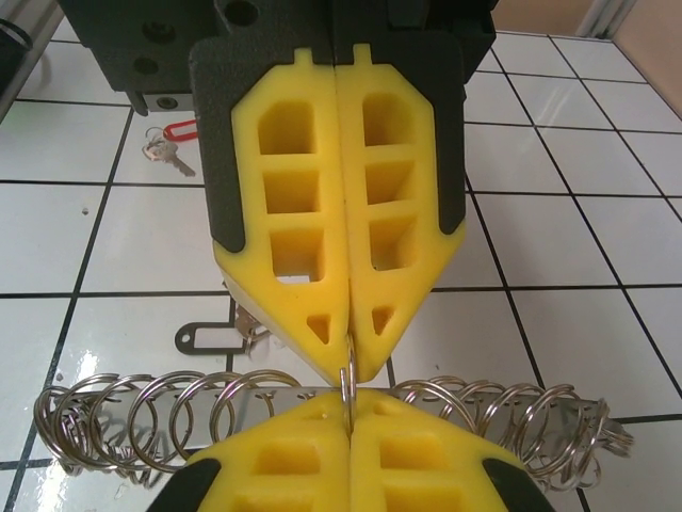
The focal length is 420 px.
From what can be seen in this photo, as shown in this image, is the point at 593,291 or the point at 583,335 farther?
the point at 593,291

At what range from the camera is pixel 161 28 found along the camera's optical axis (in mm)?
91

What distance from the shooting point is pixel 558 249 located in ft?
1.14

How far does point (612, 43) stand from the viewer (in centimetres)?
59.1

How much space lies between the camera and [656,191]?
0.41 metres

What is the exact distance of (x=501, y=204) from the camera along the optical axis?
1.213ft

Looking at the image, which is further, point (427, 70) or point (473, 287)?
point (473, 287)

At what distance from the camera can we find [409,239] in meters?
0.09

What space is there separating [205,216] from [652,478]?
1.117 feet

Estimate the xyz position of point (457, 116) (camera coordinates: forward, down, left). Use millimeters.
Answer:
(87, -30, -24)

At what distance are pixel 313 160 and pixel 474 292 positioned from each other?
25.6cm

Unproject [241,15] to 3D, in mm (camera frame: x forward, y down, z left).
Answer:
(83, -49, 20)

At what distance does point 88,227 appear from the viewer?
300 mm

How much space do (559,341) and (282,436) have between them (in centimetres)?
28.1

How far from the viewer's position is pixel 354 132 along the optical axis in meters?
0.08

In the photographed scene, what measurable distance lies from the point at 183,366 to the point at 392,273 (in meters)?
0.21

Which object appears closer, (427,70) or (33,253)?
(427,70)
